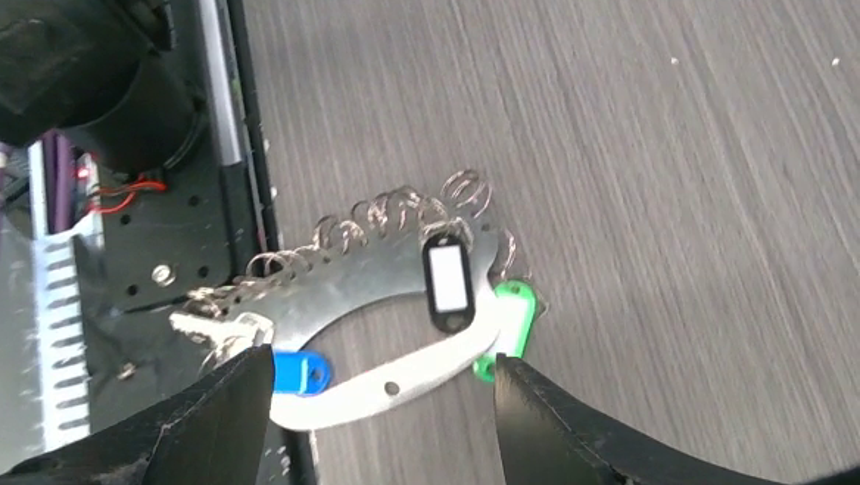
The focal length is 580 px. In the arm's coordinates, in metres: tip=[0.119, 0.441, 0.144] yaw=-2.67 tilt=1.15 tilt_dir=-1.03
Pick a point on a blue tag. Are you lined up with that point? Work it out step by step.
Blue tag: at (302, 372)
Going straight down, the gripper lands at: (425, 408)
Offset right in the image ~ -0.058 m
Offset up in the image ~ 0.017 m
Image right, in the arm's axes = (cos(yaw), sin(yaw)) = (cos(-2.67), sin(-2.67)) = (-0.891, -0.454)
Image up, in the arm's axes = (-sin(yaw), cos(yaw)) = (0.454, -0.891)
Move = offset right * image right + offset up * image up = -0.058 * (-0.891, -0.454) + 0.017 * (0.454, -0.891) = (0.059, 0.011) m
Target = tip + move = (0.119, 0.441) + (0.059, 0.011) = (0.178, 0.452) m
Length of the move = sqrt(0.059**2 + 0.011**2) = 0.060 m
Lined up (within 0.02 m)? 0.060 >= 0.02, so no
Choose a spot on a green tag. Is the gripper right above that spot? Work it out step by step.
Green tag: at (514, 295)
Going straight down, the gripper lands at: (425, 408)
Offset right in the image ~ 0.043 m
Offset up in the image ~ 0.051 m
Image right, in the arm's axes = (cos(yaw), sin(yaw)) = (cos(-2.67), sin(-2.67)) = (-0.891, -0.454)
Image up, in the arm's axes = (-sin(yaw), cos(yaw)) = (0.454, -0.891)
Move = offset right * image right + offset up * image up = 0.043 * (-0.891, -0.454) + 0.051 * (0.454, -0.891) = (-0.015, -0.065) m
Target = tip + move = (0.119, 0.441) + (-0.015, -0.065) = (0.104, 0.376) m
Length of the move = sqrt((-0.015)**2 + (-0.065)**2) = 0.067 m
Lined up (within 0.02 m)? 0.067 >= 0.02, so no
